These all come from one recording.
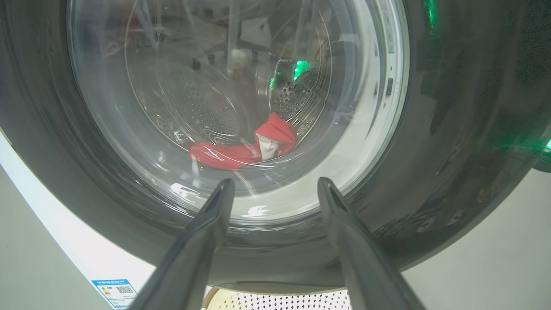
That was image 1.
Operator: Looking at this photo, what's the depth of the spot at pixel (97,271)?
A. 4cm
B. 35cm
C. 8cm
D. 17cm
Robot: B. 35cm
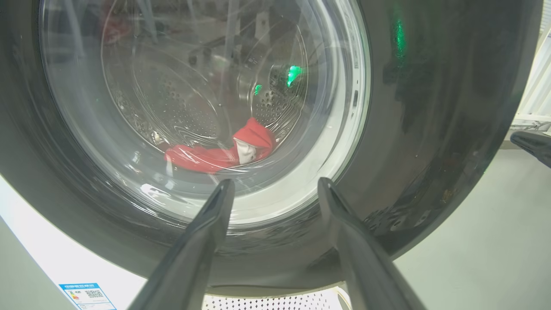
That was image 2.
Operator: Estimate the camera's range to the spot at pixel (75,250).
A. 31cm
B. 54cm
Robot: A. 31cm
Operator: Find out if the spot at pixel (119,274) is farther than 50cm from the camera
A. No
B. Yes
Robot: A. No
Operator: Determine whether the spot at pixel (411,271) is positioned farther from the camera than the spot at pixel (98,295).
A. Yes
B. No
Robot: A. Yes
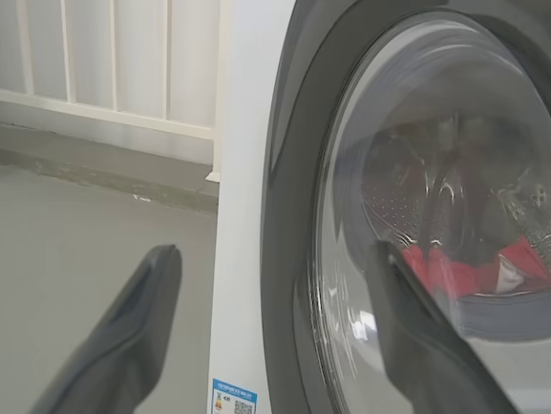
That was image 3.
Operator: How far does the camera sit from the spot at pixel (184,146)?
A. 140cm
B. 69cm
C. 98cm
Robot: A. 140cm
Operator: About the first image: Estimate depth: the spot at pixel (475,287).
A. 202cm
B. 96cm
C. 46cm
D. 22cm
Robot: C. 46cm
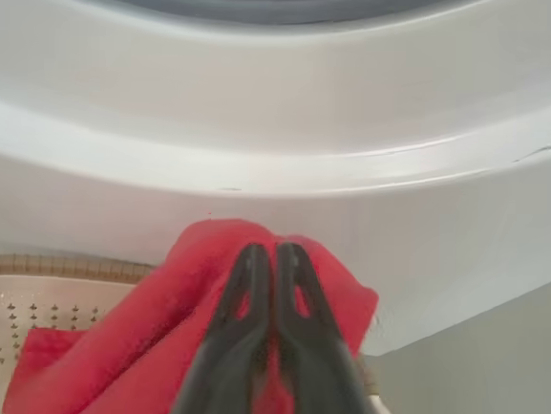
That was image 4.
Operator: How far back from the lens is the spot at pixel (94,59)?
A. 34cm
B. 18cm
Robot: B. 18cm
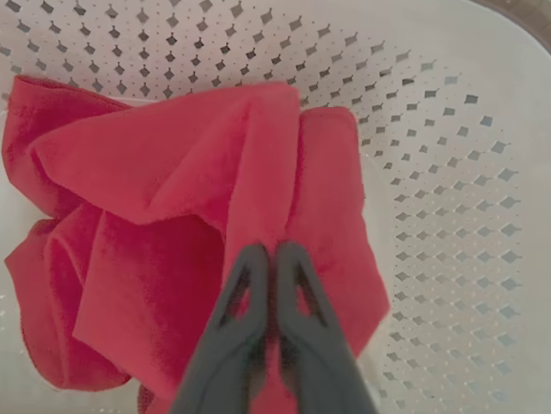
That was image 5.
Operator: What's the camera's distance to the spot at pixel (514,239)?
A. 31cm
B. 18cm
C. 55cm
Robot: B. 18cm
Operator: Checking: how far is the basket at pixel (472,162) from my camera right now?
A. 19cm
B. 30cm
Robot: A. 19cm
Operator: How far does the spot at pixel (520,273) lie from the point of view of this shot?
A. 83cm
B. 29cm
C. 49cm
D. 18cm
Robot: D. 18cm
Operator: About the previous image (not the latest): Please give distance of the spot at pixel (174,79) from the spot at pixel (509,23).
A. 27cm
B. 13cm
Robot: B. 13cm
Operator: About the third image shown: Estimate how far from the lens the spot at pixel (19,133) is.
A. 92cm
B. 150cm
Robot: B. 150cm
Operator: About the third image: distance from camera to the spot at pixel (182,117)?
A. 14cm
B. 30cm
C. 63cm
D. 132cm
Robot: D. 132cm
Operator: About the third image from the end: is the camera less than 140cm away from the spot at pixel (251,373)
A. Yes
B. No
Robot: A. Yes
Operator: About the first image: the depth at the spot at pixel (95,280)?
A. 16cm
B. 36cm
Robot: B. 36cm
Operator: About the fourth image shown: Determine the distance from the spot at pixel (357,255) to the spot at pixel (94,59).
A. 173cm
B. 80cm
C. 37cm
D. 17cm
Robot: D. 17cm
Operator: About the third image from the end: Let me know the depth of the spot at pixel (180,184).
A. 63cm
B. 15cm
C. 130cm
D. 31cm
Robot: C. 130cm
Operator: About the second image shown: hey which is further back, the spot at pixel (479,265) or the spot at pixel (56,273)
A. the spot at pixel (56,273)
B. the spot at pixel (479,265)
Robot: B. the spot at pixel (479,265)
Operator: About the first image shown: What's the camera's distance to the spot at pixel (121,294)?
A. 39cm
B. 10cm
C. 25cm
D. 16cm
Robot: A. 39cm
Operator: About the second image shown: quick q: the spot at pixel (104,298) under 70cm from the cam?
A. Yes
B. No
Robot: A. Yes
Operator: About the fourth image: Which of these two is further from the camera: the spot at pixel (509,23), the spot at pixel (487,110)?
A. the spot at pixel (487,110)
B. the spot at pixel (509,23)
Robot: A. the spot at pixel (487,110)
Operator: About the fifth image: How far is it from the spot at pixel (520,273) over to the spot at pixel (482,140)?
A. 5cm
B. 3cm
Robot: A. 5cm
